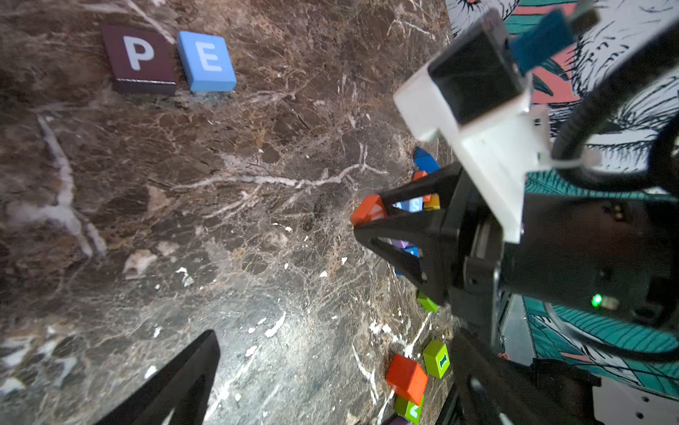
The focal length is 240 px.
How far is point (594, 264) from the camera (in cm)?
9.0
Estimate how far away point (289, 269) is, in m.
0.199
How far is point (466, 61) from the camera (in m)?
0.078
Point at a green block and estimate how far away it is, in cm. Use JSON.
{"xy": [406, 408], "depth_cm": 25.8}
